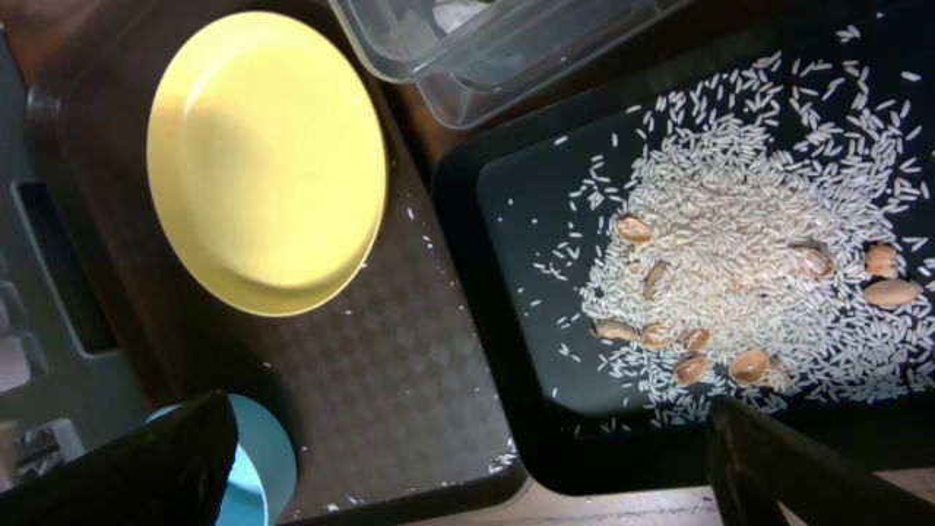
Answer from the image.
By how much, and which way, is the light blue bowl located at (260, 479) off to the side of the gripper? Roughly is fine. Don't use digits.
Left thirteen centimetres.
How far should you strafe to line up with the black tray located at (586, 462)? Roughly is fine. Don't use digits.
Right seven centimetres.
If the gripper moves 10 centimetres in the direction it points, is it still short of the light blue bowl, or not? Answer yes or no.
Yes.
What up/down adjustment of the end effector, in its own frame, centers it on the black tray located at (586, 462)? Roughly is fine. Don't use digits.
Down fourteen centimetres.
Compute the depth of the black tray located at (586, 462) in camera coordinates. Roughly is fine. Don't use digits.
Twenty-six centimetres.
